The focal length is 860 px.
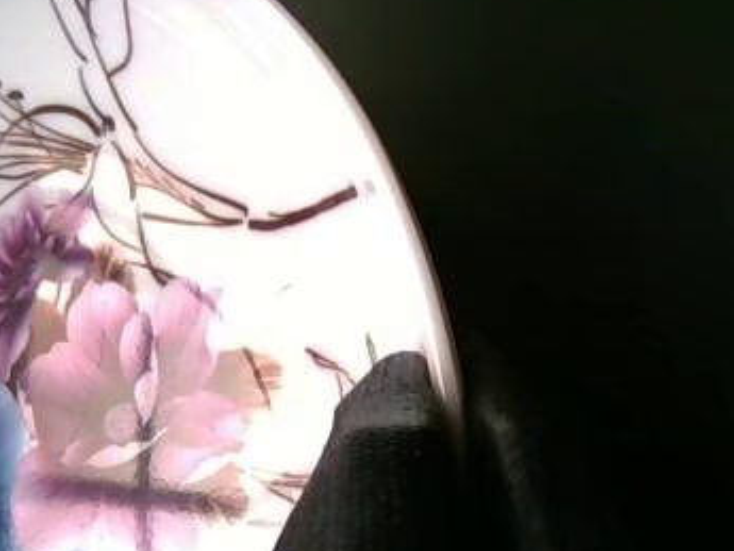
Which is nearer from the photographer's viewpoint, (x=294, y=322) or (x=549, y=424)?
(x=549, y=424)

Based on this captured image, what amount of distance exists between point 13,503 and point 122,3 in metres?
0.08

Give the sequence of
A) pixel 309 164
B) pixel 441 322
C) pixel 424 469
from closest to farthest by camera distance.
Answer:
pixel 424 469
pixel 441 322
pixel 309 164

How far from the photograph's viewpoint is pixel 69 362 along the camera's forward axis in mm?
133

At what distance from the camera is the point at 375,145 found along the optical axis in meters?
0.11

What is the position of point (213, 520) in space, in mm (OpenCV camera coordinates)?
(-22, 35, 120)

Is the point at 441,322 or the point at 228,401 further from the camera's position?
the point at 228,401

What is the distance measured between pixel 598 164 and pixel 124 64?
72 mm

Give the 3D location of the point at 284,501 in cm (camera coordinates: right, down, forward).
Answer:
(-1.1, 3.1, 11.6)

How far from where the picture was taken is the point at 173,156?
129 millimetres

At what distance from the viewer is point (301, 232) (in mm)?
117

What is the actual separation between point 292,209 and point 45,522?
0.06 m

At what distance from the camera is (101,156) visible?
5.35 inches

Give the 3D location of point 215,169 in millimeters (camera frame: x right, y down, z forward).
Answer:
(-22, -15, 125)

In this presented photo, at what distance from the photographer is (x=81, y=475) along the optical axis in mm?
129

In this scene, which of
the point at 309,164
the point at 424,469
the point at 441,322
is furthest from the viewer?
the point at 309,164

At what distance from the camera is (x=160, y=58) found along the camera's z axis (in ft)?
0.42

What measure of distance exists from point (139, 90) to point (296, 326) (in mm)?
45

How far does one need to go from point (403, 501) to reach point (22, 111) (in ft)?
0.35

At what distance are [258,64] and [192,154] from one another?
0.02 m

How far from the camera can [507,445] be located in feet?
0.23

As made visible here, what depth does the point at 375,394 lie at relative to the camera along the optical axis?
0.274 ft

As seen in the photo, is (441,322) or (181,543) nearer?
(441,322)
